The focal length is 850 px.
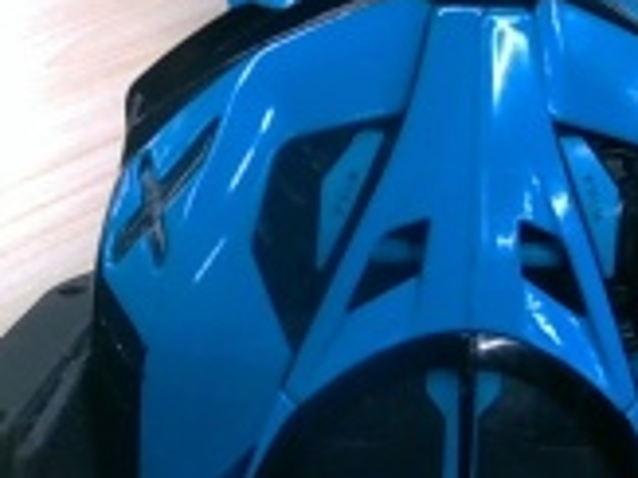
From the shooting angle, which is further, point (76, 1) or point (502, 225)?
point (76, 1)

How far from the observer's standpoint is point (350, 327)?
0.227 ft

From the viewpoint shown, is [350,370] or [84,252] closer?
[350,370]

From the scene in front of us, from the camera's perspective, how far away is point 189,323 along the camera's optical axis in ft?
0.234

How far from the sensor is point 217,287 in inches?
2.79

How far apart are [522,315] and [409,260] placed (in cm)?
1.0

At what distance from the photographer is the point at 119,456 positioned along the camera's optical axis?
0.079 m

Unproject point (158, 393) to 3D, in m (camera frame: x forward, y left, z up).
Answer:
(0.073, 0.014, -0.013)

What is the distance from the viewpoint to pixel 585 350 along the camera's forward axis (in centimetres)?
6.8

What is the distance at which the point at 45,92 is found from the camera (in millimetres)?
315

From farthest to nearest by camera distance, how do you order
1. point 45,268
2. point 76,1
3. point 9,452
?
point 76,1
point 45,268
point 9,452

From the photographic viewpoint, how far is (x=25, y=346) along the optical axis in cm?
7.8

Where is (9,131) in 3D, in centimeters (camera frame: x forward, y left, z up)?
(29.7, 10.6, 3.7)

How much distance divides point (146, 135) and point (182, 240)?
0.038 ft

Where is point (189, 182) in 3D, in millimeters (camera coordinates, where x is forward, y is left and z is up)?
(72, 11, 5)

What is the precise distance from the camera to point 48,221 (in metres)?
0.271

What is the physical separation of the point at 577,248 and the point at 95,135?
258mm

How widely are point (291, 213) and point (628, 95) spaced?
0.096 ft

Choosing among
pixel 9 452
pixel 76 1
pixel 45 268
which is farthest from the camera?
pixel 76 1

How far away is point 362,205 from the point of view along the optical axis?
0.069 meters

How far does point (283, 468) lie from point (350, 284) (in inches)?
0.66

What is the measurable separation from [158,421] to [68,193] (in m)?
0.220

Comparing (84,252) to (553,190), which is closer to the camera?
(553,190)
